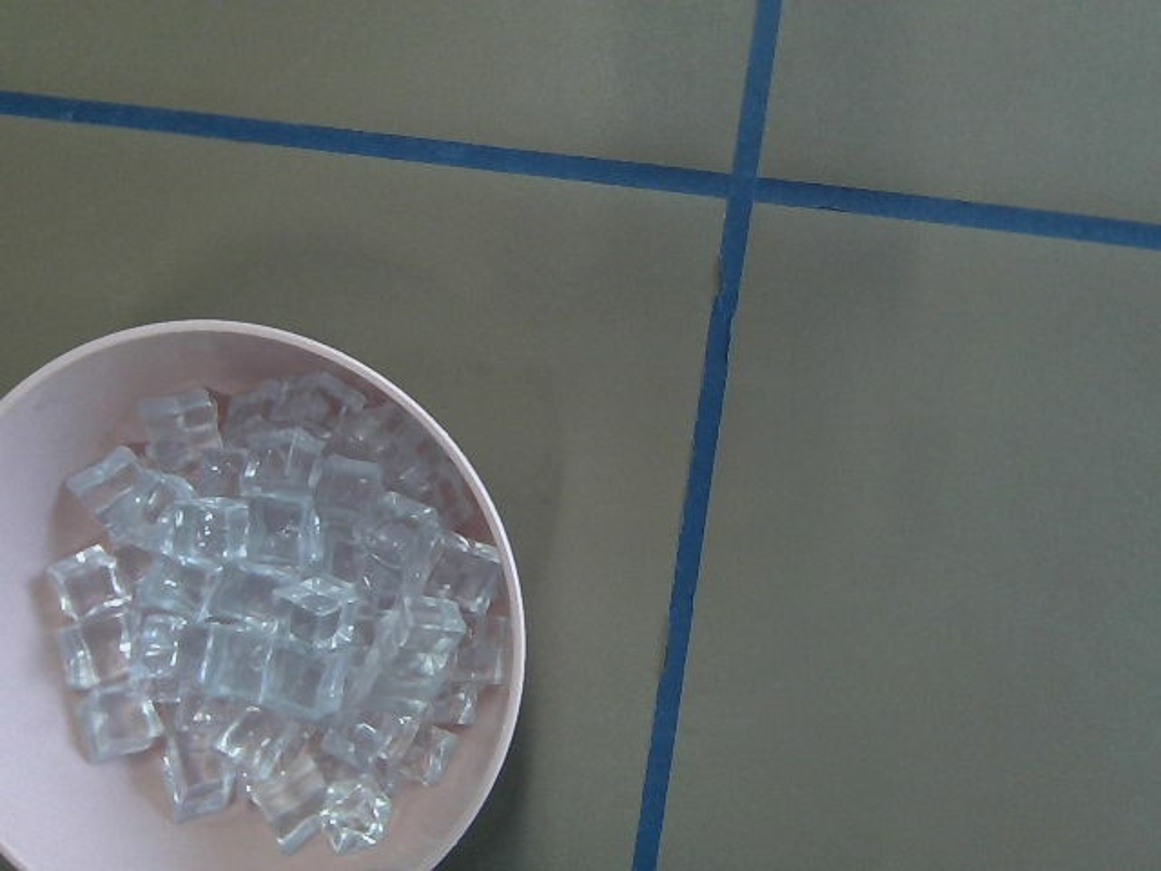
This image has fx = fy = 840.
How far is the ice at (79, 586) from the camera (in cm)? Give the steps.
Physical span ≈ 2.3 cm
Edge pixels: (58, 595), (117, 571)
Span in the image = √((117 − 58)² + (595 − 571)²) = 64 px
Depth = focal length × physical span ÷ span in the image = 840 × 2.3 ÷ 64 = 30.2 cm
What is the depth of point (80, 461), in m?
0.31
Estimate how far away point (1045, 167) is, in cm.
33.6
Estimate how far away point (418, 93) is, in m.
0.35
